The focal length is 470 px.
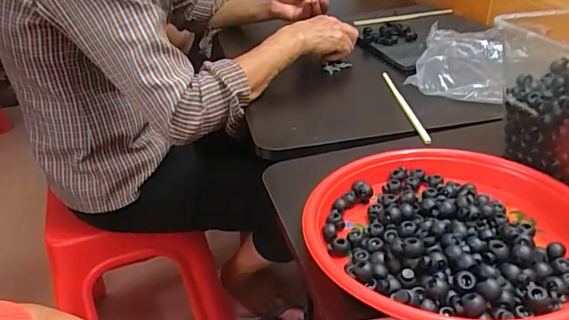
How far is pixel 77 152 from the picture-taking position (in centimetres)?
79.2

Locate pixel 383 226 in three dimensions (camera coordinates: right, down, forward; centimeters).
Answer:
(8.6, 5.8, 41.2)

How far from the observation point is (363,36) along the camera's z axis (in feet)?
2.894

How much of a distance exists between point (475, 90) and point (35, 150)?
70.4cm

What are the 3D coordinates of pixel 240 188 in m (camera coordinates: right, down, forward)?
(-0.086, 0.056, 0.918)

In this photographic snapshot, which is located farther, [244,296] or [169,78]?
[244,296]

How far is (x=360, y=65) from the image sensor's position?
81.4 centimetres

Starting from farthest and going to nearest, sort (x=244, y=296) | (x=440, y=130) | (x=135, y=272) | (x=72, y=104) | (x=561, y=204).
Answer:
1. (x=135, y=272)
2. (x=244, y=296)
3. (x=72, y=104)
4. (x=440, y=130)
5. (x=561, y=204)

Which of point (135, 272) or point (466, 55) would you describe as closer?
point (466, 55)

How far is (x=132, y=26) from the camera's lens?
61.0cm

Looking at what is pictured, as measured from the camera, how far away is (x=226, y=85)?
0.655 m

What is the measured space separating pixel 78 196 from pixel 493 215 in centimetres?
67.7

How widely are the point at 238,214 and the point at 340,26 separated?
402mm

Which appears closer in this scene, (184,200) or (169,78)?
(169,78)

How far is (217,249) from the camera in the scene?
1.338 metres

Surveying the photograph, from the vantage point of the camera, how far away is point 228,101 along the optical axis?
2.143 ft

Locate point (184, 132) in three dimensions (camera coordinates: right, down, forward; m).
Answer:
(-0.138, -0.038, 0.650)

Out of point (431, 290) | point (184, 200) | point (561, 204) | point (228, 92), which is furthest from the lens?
point (184, 200)

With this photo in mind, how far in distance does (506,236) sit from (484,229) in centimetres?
1.9

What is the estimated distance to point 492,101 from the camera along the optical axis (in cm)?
64.0

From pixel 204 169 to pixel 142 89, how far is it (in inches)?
12.38

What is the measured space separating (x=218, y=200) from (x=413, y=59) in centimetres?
44.5

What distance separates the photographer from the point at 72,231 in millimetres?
888
